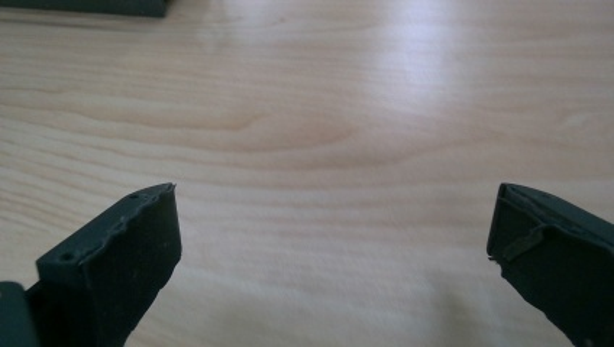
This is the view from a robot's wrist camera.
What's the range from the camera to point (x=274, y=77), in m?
0.188 meters, roughly.
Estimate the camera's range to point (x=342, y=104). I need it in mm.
The camera is 169 millimeters from point (x=342, y=104).
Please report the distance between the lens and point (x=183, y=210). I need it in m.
I'd estimate 0.140 meters.
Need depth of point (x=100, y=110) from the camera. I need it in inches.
It's about 7.2 inches away.
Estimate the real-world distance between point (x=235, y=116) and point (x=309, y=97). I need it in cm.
I'd say 4.2 centimeters.
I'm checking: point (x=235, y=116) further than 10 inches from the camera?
no
